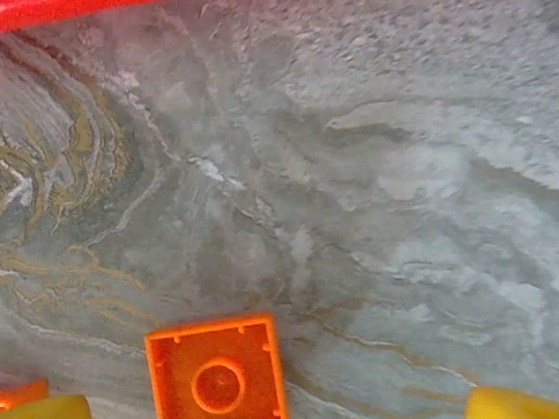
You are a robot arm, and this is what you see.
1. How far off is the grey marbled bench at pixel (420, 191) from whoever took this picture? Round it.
around 14 cm
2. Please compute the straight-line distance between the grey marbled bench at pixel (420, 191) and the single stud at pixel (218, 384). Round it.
around 7 cm
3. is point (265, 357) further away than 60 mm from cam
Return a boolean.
true
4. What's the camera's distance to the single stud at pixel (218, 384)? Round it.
around 13 cm
